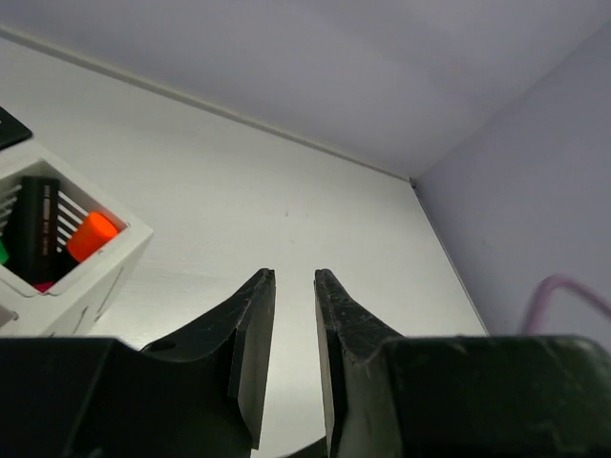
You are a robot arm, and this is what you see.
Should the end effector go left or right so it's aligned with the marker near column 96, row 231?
left
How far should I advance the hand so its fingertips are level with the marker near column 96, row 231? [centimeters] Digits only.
8.1
